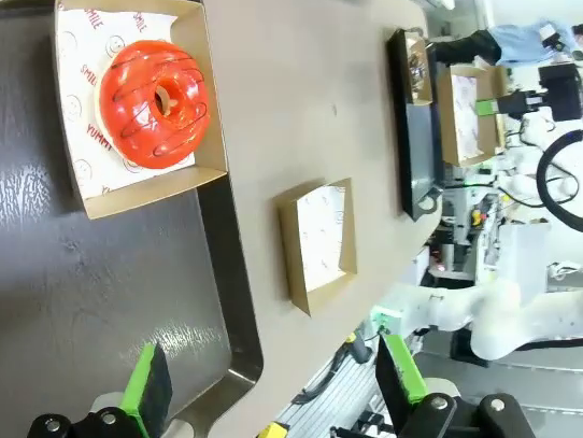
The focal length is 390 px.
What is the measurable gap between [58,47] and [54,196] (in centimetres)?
9.9

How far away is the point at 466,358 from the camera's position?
313.3cm

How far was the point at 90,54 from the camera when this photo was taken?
22.9cm

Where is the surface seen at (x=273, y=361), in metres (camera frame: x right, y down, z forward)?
(-0.021, 0.170, 0.447)

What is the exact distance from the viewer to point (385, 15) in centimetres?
70.6

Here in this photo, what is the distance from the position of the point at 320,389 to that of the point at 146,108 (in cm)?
77.2

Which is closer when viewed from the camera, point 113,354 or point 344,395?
point 113,354

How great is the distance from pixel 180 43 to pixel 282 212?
0.218 m

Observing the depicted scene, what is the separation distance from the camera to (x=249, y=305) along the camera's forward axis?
1.193ft

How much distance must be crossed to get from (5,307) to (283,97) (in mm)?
358

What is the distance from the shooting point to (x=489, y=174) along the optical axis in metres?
2.562

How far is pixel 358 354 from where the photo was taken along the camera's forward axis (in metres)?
0.925

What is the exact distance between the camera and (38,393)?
0.214 m

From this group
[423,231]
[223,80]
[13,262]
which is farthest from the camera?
[423,231]

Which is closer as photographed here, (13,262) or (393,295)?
(13,262)

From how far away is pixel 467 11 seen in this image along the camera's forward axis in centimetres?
338.4

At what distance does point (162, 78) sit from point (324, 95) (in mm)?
310

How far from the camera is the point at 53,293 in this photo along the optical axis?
22.9cm

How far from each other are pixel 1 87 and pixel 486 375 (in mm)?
4522

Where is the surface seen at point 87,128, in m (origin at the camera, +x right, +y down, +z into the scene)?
(-0.139, -0.062, 0.237)

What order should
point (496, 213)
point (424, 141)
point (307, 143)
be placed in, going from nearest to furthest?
point (307, 143) → point (424, 141) → point (496, 213)

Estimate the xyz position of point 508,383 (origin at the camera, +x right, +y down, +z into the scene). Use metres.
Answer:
(2.327, 1.750, 3.471)

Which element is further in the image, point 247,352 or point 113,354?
point 247,352
